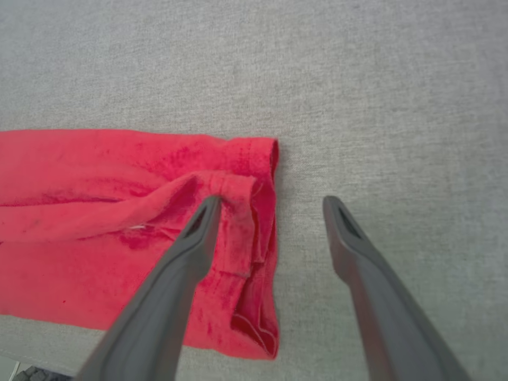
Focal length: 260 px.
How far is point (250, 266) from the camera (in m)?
0.133
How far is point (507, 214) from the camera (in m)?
0.117
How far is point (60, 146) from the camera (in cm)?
18.4
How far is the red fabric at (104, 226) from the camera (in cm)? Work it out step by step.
Actual span ≈ 13.1 cm
Edge pixels: (99, 328), (110, 130)
Span in the image = √((110 − 99)² + (328 − 130)²) = 198 px
Depth = focal length × actual span / span in the image = 260 × 13.1 / 198 = 17.2 cm
